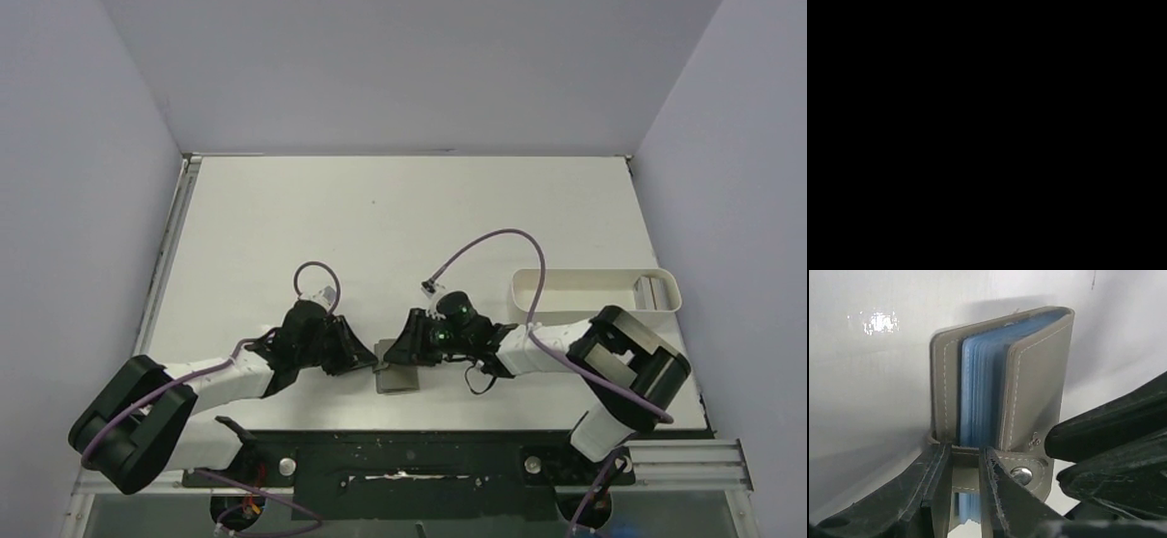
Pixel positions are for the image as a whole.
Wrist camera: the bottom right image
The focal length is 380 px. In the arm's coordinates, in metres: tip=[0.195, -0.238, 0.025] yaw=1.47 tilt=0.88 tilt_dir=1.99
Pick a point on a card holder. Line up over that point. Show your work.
Card holder: at (1039, 386)
Going straight down, the gripper lands at: (959, 446)
Gap right in the image: about 0.040 m
Gap up in the image: about 0.016 m
Image right, in the arm's axes = (cos(yaw), sin(yaw)) = (cos(1.47), sin(1.47)) = (0.101, 0.995)
Image up, in the arm's axes = (-sin(yaw), cos(yaw)) = (-0.995, 0.101)
Move = gap right * image right + gap up * image up = 0.040 * (0.101, 0.995) + 0.016 * (-0.995, 0.101) = (-0.012, 0.041) m
Goal = tip + move = (0.195, -0.238) + (-0.012, 0.041) = (0.183, -0.197) m
Distance to move = sqrt((-0.012)^2 + 0.041^2) = 0.043 m
Lined up already (within 0.02 m)? 0.043 >= 0.02, so no
